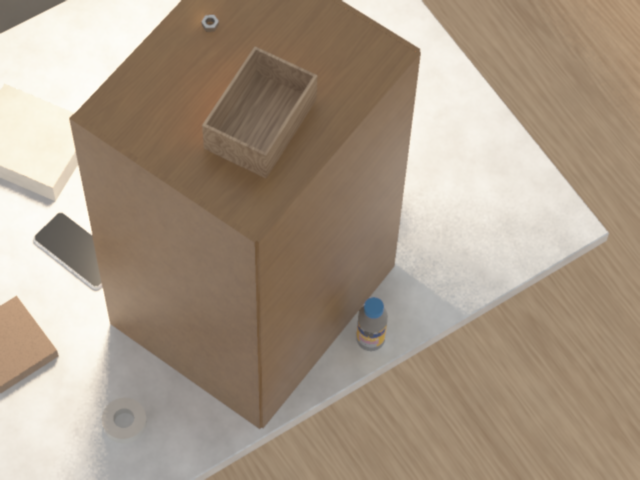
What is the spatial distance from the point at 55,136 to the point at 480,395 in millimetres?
1054

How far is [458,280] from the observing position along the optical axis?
2.90 meters

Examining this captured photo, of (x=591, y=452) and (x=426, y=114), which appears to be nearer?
(x=426, y=114)

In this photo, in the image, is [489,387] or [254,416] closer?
[254,416]

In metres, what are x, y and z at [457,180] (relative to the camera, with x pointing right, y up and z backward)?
(0.226, 0.098, -2.984)

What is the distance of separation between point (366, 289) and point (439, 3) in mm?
1285

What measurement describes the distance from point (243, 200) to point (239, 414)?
61.8 centimetres

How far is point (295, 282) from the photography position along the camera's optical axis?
2467 mm

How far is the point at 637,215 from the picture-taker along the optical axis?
372.5 centimetres

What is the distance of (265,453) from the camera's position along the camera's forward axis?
347.0 centimetres

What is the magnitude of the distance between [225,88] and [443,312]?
702 mm

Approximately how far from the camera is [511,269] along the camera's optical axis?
2.91 m

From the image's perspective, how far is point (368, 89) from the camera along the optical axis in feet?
7.65

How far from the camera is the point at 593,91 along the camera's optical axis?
152.05 inches

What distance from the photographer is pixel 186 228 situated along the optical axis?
7.654 ft

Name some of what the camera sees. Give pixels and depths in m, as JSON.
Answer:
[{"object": "phone", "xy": [70, 247], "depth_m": 2.904}, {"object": "bottle", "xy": [372, 325], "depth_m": 2.762}]

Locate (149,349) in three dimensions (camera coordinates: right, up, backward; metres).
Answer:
(-0.265, -0.170, -2.822)
